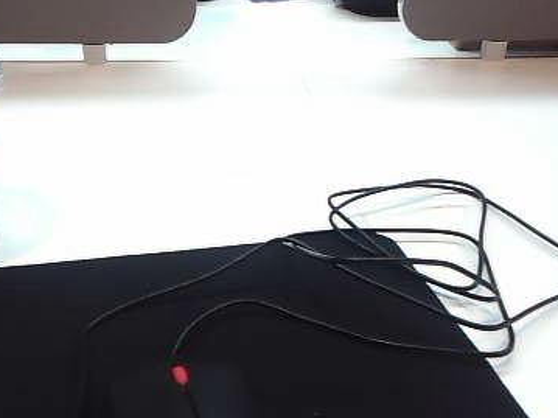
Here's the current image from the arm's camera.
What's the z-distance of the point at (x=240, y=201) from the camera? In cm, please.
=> I'd estimate 47.2 cm.
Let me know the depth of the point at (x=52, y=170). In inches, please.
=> Somewhere near 19.5 in.
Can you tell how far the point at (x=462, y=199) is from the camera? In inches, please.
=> Somewhere near 19.3 in.
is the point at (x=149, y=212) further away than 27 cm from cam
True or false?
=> True
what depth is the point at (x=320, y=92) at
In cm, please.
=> About 66.2 cm from the camera.
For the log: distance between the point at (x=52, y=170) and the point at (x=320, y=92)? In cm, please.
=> ~27.3 cm
